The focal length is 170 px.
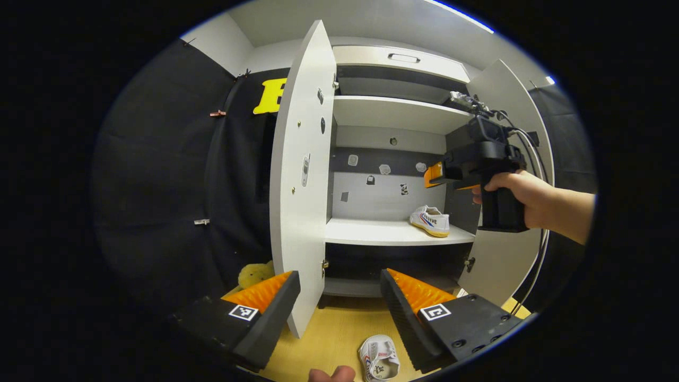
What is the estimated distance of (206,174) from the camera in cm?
72.0

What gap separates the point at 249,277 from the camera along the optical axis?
20.21 inches

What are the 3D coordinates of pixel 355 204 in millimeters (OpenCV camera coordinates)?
(68, 56, 692)

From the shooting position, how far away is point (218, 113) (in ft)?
2.324

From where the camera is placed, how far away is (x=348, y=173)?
68.7cm

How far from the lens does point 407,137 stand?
651mm

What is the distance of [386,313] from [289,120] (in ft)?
2.159

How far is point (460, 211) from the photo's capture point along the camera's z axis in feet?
1.671

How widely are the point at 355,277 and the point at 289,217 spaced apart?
1.401 ft

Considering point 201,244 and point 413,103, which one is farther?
point 201,244

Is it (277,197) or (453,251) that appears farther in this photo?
(453,251)

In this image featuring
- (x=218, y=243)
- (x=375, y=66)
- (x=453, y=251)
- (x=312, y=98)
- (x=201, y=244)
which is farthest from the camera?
(x=218, y=243)

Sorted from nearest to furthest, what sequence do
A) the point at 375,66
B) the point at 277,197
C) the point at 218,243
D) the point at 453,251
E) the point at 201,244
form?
the point at 277,197, the point at 375,66, the point at 453,251, the point at 201,244, the point at 218,243

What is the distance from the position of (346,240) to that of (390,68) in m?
0.625

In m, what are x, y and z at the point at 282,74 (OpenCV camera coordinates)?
(-0.373, -0.885, 0.808)

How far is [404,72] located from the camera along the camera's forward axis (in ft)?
1.345

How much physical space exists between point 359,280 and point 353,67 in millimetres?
805

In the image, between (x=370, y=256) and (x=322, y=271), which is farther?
(x=370, y=256)

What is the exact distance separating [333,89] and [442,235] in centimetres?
55.7

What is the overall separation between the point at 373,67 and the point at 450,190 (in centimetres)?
60.7

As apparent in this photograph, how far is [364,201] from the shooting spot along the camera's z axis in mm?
688

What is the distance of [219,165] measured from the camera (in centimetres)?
76.4

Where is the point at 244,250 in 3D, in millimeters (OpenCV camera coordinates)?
(-555, 387, 828)
